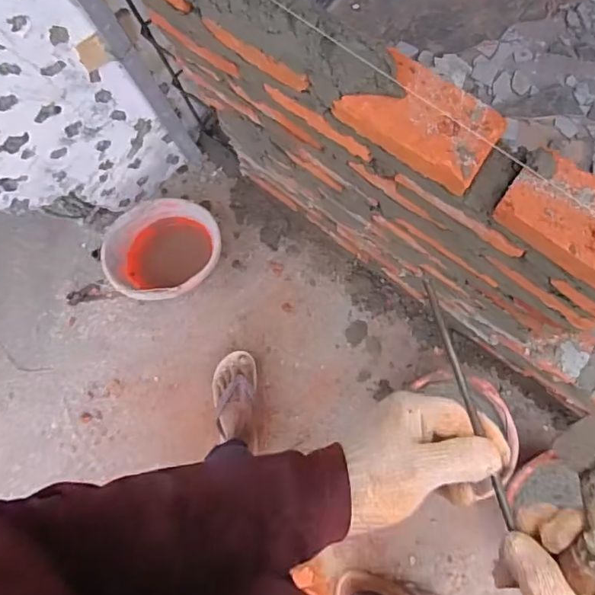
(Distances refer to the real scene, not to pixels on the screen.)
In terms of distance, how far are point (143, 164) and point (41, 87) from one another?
39.2 centimetres

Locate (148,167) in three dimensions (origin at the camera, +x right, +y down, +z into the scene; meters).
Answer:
(-0.366, -0.341, 1.366)

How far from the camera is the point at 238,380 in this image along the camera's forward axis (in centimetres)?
130.1

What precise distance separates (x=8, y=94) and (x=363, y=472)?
88.1 centimetres

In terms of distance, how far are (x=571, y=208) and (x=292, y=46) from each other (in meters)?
0.378

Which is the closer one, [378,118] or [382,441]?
[382,441]

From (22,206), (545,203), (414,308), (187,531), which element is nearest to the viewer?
(187,531)

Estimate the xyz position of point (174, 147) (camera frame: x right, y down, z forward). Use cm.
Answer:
(-30.8, -39.7, 137.4)

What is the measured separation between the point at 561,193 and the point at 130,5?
810 millimetres

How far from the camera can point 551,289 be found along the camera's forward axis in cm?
66.8

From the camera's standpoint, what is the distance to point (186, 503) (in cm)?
36.9

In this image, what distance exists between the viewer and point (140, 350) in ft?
4.613

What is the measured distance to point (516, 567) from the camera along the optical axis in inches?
14.69

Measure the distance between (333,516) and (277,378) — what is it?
3.232 feet

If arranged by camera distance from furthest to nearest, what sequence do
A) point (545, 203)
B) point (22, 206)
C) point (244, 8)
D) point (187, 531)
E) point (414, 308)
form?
point (414, 308), point (22, 206), point (244, 8), point (545, 203), point (187, 531)

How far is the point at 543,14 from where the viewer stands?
4.551 feet

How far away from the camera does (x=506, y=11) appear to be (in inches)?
55.21

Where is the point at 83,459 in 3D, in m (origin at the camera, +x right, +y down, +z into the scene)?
(-0.468, 0.341, 1.383)

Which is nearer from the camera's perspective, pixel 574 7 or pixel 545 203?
pixel 545 203

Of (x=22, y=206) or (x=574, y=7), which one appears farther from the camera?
(x=574, y=7)

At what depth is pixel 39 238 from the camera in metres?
1.444

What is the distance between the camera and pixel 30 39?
85.8 centimetres

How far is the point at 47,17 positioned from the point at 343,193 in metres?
0.557
